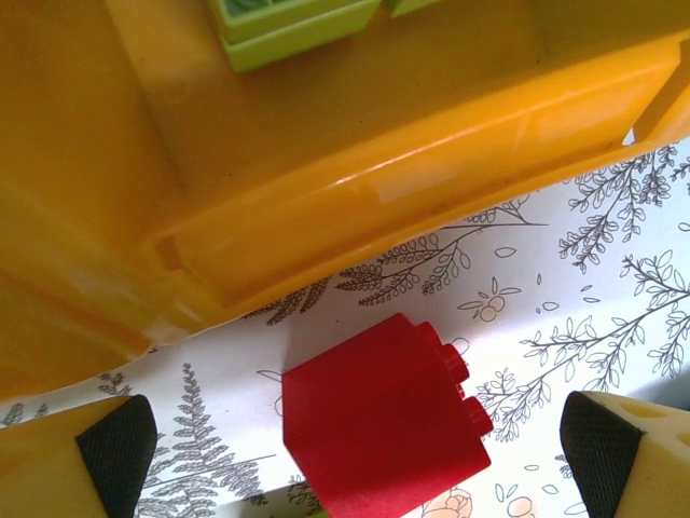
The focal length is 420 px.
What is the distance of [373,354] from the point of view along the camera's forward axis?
107mm

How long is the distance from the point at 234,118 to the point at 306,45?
24 mm

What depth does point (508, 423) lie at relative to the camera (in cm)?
13.3

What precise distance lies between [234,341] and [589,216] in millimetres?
108

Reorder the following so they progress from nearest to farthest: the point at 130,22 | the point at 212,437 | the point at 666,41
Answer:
the point at 666,41 → the point at 130,22 → the point at 212,437

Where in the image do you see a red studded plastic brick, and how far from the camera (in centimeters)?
[377, 433], 9.2 centimeters

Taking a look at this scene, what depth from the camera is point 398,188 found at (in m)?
0.07

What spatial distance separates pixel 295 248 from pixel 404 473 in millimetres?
58

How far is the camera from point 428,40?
0.343 ft

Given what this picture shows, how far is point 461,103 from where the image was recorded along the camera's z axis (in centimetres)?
6.6

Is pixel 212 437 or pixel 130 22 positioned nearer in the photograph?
pixel 130 22

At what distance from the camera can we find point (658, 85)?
2.95 inches

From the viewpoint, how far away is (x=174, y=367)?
0.11 meters

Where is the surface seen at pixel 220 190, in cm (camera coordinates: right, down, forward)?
(-2.0, -1.1, 6.5)

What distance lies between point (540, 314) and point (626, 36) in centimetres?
7.5

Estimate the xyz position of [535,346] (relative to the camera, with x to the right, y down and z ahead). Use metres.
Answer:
(0.058, 0.027, 0.129)

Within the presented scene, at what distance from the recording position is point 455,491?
134 mm

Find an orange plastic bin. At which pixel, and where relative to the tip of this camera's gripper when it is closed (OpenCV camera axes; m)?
(325, 216), offset (-0.006, -0.042, -0.024)

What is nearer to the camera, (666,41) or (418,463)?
(666,41)

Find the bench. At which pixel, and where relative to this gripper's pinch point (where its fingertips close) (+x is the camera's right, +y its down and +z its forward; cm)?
[561, 271], offset (6.2, -3.1, 3.2)
